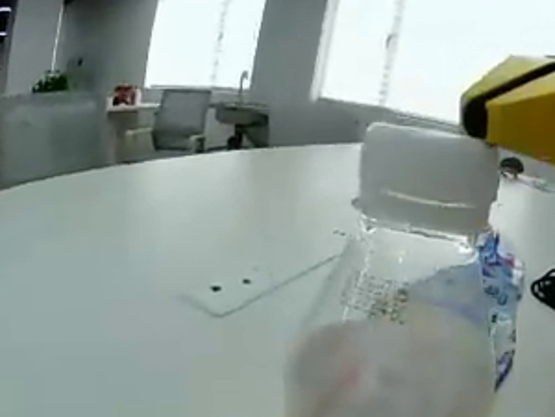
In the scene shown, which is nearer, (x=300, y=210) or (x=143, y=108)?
(x=300, y=210)

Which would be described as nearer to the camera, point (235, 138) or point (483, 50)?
point (483, 50)

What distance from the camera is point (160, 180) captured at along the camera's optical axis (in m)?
0.732

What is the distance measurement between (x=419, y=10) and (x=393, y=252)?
9.334 ft

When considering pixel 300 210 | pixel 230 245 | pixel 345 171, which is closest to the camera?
pixel 230 245

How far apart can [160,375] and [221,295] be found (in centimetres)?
11.6

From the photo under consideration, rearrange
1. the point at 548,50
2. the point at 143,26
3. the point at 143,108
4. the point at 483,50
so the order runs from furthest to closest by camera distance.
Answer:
the point at 143,26 > the point at 143,108 > the point at 483,50 > the point at 548,50

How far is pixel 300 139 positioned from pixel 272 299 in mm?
2794

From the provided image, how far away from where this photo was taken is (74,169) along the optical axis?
4.210ft

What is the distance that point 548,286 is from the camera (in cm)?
39.8

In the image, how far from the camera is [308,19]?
286.7 centimetres

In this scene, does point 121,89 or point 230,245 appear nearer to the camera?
point 230,245

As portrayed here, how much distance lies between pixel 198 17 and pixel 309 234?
387.7 centimetres

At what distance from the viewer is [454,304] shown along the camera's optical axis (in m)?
0.072

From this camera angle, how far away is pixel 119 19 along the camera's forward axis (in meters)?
4.580

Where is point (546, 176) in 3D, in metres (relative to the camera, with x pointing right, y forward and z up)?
(1.612, 1.966, 0.243)

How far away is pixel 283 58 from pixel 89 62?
12.133 feet

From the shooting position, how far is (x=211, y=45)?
142.63 inches

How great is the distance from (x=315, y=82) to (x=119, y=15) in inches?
136.63

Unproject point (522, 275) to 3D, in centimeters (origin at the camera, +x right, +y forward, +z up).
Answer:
(32.0, 43.4, -8.3)

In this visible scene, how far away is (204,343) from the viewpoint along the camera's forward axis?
27.5 cm

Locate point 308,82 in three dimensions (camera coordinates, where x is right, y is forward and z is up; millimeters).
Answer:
(201, 2950, 986)

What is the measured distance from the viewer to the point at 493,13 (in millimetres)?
2060
